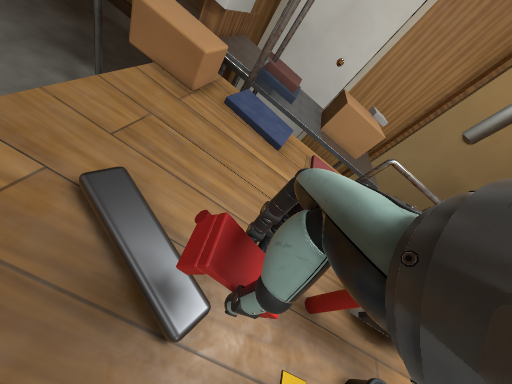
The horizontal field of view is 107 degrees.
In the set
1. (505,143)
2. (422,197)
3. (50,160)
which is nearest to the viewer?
(50,160)

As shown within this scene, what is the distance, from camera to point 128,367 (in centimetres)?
24.7

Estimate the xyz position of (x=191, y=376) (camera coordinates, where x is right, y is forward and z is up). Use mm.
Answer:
(-93, 275, -265)

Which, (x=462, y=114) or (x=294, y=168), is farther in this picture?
(x=462, y=114)

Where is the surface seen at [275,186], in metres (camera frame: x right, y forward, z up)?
(0.064, 0.626, 0.018)

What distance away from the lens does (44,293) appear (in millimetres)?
242

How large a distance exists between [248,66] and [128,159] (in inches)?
32.00

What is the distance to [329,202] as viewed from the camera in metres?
0.084

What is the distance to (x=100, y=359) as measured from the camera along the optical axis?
0.238 metres

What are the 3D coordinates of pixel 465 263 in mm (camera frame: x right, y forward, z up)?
(37, 34, -13)

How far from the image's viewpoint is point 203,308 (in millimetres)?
293

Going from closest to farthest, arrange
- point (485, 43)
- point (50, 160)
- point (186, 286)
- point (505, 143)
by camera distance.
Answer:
point (186, 286) → point (50, 160) → point (485, 43) → point (505, 143)

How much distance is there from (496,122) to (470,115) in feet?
0.685

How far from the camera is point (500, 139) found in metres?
1.888

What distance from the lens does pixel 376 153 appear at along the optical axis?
233.8 cm

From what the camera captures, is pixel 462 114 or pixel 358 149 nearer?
pixel 358 149

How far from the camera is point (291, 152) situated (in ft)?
2.683

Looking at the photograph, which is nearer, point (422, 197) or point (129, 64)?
point (129, 64)

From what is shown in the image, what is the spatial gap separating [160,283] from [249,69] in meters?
0.986

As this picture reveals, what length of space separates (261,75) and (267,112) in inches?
22.98

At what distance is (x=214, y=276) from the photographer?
12.7 centimetres

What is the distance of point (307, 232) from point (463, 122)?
9.168 ft

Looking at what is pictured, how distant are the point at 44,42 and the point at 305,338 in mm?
2335
